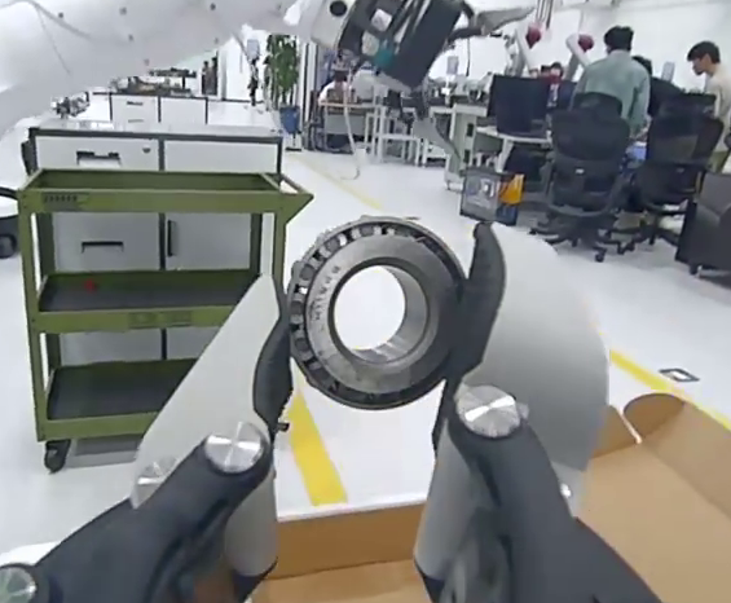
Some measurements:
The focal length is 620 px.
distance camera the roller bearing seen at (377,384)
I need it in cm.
12.9 cm.
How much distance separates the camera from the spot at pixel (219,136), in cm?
182.6 cm.
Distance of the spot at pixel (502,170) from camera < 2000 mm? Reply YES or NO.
NO.
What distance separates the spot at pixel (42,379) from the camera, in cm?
161.0 cm.
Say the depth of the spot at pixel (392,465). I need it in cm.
182.5 cm.
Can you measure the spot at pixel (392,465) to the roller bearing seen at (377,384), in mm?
1757 mm.
